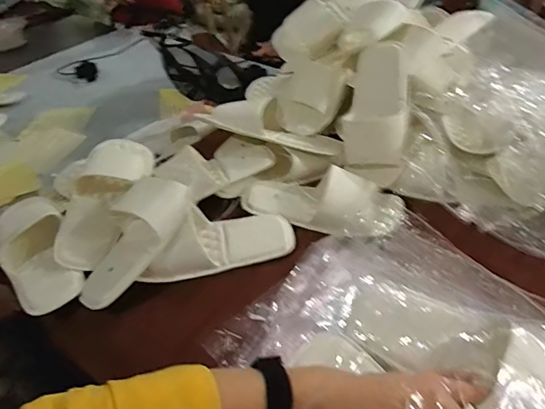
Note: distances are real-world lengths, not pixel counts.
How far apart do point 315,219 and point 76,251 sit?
335 millimetres

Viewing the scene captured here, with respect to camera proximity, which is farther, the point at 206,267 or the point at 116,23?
the point at 116,23

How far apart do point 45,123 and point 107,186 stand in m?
0.60

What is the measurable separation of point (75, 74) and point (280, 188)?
101.6 centimetres

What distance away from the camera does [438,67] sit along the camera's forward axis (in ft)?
2.47

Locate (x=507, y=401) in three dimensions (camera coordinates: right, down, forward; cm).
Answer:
(19.8, 16.6, 38.2)

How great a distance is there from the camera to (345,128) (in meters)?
0.73

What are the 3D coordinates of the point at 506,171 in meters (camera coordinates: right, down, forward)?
(0.333, -0.046, 0.644)

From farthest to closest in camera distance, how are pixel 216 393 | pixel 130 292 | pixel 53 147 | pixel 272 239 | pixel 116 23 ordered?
pixel 116 23 > pixel 53 147 > pixel 272 239 > pixel 130 292 > pixel 216 393

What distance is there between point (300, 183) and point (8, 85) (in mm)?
1074

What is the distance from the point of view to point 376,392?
1.209 ft

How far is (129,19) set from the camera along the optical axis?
186.5 cm

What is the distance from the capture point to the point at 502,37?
82.7 cm

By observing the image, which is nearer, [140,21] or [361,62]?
[361,62]

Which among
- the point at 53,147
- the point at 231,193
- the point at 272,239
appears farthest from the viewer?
the point at 53,147

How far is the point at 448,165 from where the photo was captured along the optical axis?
0.68 meters

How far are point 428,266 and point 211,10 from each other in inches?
87.66

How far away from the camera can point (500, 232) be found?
0.60 m

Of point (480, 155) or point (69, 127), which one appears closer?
point (480, 155)

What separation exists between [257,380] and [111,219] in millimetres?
359

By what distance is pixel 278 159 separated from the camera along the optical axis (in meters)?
0.74

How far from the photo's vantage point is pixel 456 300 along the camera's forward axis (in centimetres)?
49.3

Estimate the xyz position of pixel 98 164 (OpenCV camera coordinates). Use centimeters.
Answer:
(-26.5, -6.1, 68.6)
